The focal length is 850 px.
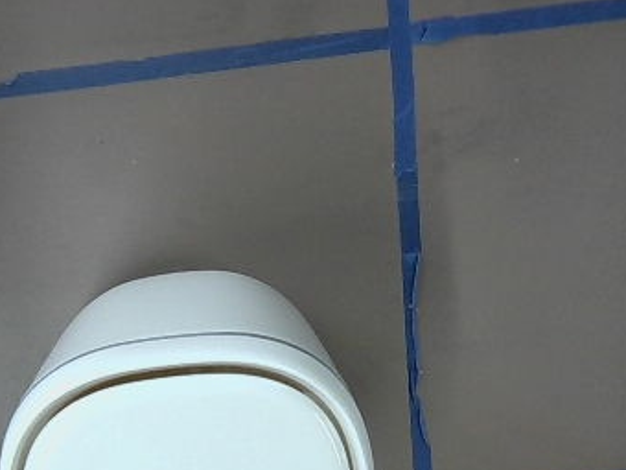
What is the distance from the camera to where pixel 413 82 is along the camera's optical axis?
401 millimetres

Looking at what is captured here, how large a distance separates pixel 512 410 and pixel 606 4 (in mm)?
199

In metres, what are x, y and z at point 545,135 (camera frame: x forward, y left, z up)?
(0.415, -0.109, 0.046)

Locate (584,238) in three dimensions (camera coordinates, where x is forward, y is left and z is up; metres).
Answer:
(0.429, -0.132, -0.002)

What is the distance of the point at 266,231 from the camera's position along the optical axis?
406mm

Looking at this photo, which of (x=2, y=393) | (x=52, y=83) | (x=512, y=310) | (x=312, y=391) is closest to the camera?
(x=312, y=391)

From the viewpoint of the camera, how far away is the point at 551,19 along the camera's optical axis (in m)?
0.404

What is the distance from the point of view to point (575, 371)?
0.444m

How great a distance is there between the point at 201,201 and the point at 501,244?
0.482 feet

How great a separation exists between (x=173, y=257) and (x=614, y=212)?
0.701 ft

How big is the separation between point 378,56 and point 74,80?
0.137 metres

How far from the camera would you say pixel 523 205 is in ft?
1.381

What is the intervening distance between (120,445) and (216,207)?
0.493 feet

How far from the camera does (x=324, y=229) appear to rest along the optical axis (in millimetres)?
410

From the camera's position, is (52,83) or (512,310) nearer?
(52,83)

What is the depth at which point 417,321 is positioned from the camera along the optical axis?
426 millimetres

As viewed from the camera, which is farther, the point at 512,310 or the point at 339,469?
the point at 512,310

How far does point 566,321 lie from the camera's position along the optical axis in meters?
0.437

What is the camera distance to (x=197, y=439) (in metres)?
0.281

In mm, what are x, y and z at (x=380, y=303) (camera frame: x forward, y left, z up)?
(422, -33, -34)

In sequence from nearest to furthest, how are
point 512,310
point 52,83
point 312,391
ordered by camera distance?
point 312,391, point 52,83, point 512,310

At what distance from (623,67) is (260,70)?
0.168 m

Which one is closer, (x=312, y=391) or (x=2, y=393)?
(x=312, y=391)
